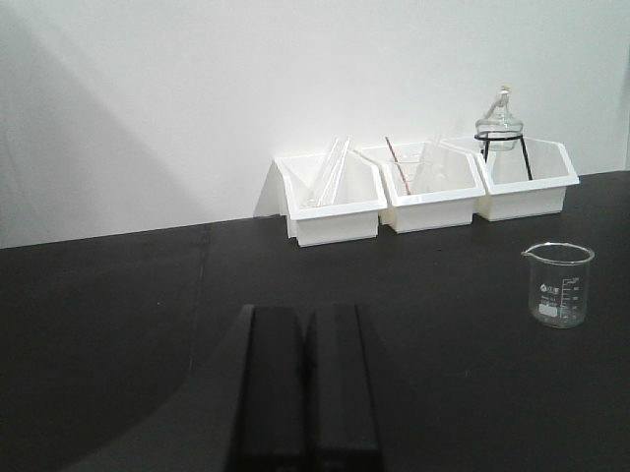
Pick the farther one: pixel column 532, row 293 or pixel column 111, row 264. Pixel column 111, row 264.
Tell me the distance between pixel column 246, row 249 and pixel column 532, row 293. 430 mm.
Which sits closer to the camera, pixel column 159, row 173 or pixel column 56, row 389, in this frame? Pixel column 56, row 389.
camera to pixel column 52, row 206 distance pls 889 mm.
